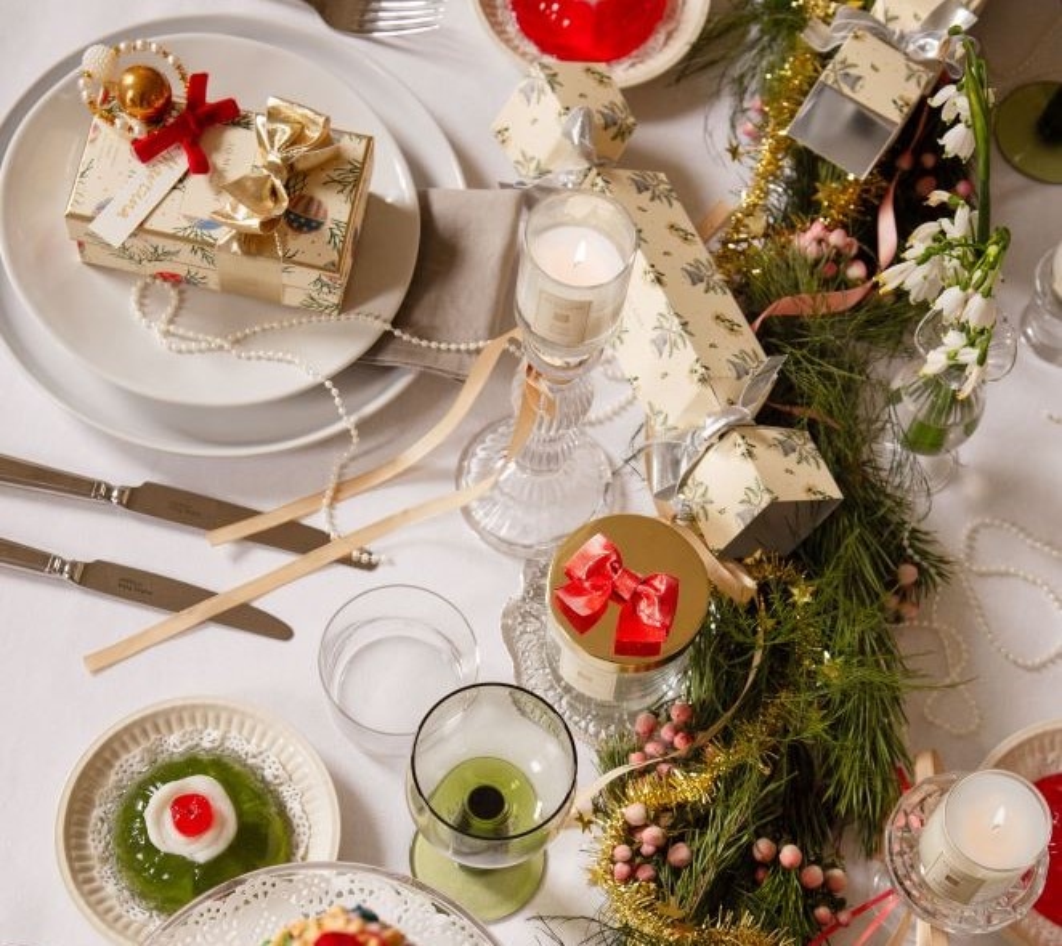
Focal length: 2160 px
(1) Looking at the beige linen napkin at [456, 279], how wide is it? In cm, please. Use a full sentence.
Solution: The width across the beige linen napkin at [456, 279] works out to 12.2 cm.
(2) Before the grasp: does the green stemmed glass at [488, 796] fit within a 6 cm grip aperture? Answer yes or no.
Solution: No.
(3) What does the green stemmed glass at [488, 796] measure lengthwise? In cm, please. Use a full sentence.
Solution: Judging from the image, the green stemmed glass at [488, 796] is about 13.4 cm long.
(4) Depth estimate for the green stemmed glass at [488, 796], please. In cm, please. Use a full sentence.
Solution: Seen from the camera, the green stemmed glass at [488, 796] lies at a depth of 125.1 cm.
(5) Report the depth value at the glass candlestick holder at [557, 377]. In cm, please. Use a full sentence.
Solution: The glass candlestick holder at [557, 377] has a depth from the camera of 127.4 cm.
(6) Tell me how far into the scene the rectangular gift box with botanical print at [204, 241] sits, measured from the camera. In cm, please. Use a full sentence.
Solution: In camera coordinates, the rectangular gift box with botanical print at [204, 241] has a depth of 129.8 cm.
